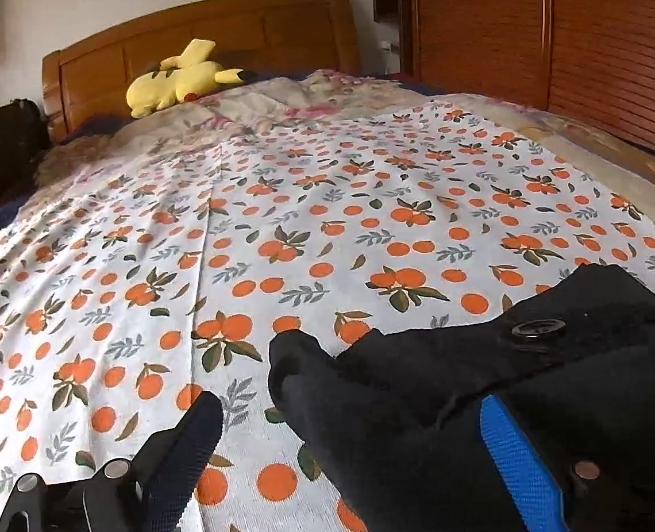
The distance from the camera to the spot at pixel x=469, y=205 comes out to 0.385 m.
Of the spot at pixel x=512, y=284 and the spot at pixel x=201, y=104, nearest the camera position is the spot at pixel x=512, y=284.
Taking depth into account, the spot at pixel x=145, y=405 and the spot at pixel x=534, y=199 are 0.460 m apart.
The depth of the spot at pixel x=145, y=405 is 0.200 m.
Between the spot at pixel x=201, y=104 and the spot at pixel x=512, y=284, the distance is 1.233 m.
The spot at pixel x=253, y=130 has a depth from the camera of 0.814 m.
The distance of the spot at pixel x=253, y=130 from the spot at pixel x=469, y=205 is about 0.612 m.
